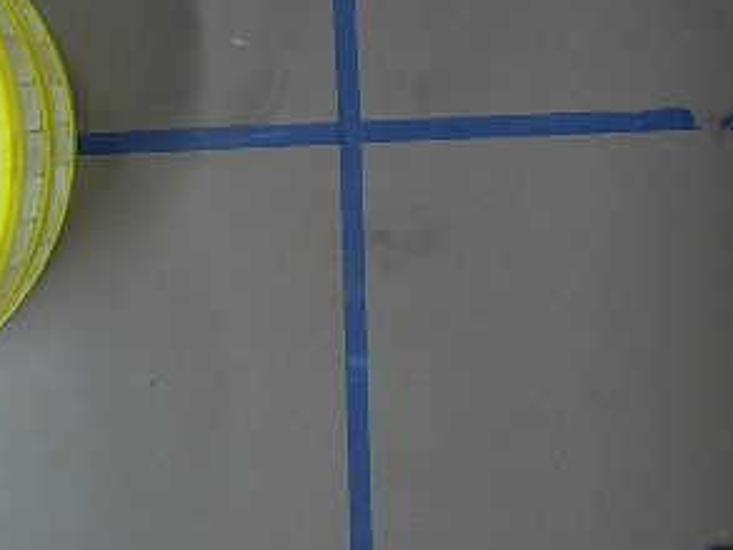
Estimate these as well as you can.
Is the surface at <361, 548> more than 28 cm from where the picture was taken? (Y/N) Y
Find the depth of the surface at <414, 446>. 54.0 cm
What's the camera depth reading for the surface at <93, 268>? 51.3 cm
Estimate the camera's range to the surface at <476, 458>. 54.3 cm
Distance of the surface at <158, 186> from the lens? 50.9 cm
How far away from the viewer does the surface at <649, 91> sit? 52.1 cm
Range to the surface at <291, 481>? 53.7 cm
